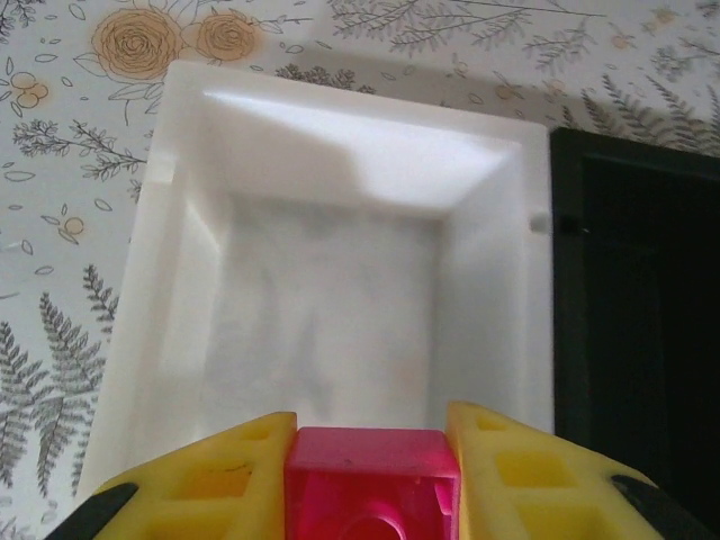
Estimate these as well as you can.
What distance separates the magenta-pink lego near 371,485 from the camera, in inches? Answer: 2.9 in
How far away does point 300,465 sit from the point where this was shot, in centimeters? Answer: 6.9 cm
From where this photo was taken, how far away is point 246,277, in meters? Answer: 0.192 m
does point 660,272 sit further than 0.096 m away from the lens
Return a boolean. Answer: true
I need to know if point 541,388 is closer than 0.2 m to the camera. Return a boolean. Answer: true
